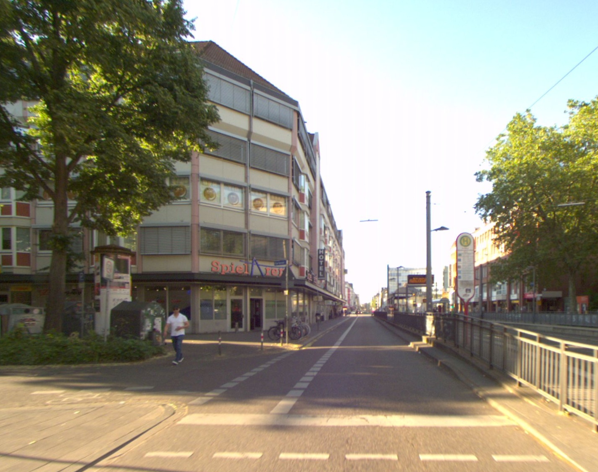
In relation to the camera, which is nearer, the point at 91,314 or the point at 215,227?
the point at 91,314

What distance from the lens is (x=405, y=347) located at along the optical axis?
14681 mm

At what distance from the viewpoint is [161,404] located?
653 cm

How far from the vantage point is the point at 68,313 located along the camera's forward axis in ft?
56.3

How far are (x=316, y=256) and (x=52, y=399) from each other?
31145mm

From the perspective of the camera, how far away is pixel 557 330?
1970cm

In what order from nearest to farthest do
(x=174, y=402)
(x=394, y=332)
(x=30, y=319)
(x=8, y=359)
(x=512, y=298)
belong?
(x=174, y=402), (x=8, y=359), (x=30, y=319), (x=394, y=332), (x=512, y=298)

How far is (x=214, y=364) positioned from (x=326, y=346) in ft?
22.9

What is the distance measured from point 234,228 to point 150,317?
447 inches

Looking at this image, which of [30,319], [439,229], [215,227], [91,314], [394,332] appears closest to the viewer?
[30,319]

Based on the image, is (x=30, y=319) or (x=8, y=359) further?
(x=30, y=319)

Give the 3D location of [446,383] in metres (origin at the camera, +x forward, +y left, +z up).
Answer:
(7.23, -3.07, -3.01)

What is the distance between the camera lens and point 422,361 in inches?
411

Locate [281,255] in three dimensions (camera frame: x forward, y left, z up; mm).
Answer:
(27216, 1087, -1458)

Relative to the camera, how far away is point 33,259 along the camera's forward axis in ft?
83.7

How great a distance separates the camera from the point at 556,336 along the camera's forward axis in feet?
55.6

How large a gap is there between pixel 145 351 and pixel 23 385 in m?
3.42

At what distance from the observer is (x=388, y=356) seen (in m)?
12.0

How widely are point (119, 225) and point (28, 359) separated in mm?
7148

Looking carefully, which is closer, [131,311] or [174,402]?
[174,402]

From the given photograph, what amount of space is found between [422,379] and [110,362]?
28.7 feet

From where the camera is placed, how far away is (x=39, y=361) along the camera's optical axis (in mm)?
10913

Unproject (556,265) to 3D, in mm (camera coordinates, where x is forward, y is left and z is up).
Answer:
(39553, -28590, -2984)
